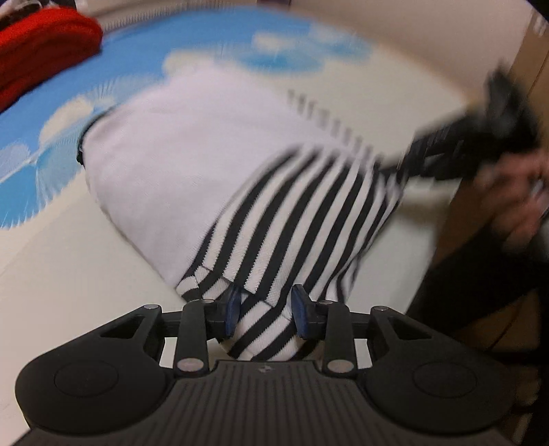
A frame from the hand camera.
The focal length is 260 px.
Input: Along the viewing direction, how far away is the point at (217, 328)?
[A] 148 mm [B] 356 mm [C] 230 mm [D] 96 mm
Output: [D]
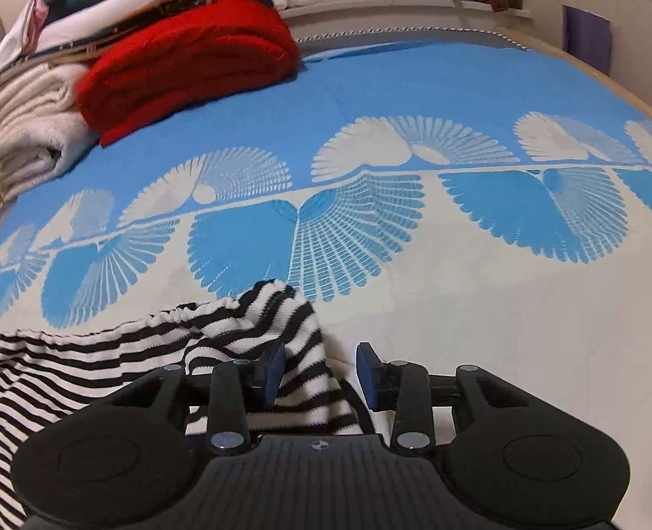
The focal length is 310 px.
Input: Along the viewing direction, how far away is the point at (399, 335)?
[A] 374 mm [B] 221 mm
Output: [B]
